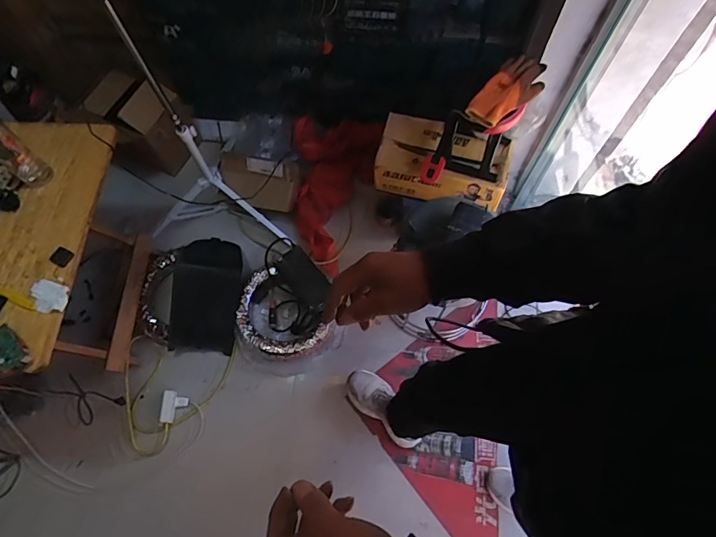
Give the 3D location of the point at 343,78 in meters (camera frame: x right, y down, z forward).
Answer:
(-0.055, -0.703, 1.657)

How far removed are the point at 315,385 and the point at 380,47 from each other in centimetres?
112.7

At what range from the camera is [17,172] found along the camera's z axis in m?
1.089

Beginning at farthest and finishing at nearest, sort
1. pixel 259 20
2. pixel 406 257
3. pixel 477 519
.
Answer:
1. pixel 259 20
2. pixel 477 519
3. pixel 406 257

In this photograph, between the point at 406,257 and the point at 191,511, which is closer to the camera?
the point at 406,257

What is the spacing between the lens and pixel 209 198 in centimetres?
156.5

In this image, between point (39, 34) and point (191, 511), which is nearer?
point (191, 511)

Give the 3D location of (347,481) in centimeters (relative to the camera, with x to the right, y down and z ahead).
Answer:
(-3.2, 64.9, 136.2)

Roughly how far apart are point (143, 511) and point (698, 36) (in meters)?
2.221

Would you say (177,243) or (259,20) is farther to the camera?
(177,243)

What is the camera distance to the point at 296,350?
1.433 metres

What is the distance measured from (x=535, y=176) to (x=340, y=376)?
97.3 cm

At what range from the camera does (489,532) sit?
126.5cm

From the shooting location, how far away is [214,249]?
5.286 ft

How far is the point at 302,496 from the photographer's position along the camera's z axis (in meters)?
0.416

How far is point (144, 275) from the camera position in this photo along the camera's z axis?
1.544m

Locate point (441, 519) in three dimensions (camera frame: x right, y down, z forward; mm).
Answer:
(242, 726, 1298)

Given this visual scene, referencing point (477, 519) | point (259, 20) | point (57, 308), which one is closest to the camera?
point (57, 308)

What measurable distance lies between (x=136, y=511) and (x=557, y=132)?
1.711 m

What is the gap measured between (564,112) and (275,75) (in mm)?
1012

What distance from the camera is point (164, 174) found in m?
1.790

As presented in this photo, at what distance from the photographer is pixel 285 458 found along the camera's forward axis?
139.5cm

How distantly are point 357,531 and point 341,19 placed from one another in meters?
1.425
